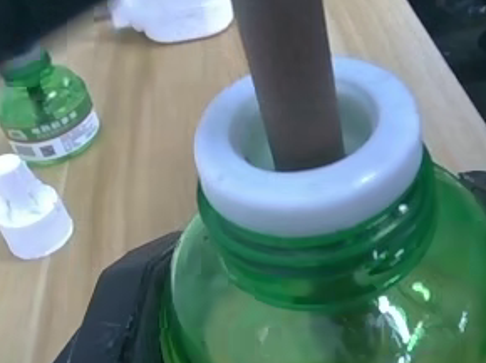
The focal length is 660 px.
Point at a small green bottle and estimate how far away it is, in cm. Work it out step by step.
Position in the image: (49, 119)
Edges: (2, 127), (86, 87)
Apparent size = √((86 - 2)² + (127 - 87)²) = 93 px
Physical size ≈ 4.1 cm
Distance from the camera = focal length × physical size / apparent size = 660 × 4.1 / 93 = 29.1 cm
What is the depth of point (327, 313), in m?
0.069
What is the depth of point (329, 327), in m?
0.069
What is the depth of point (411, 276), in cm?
7.0
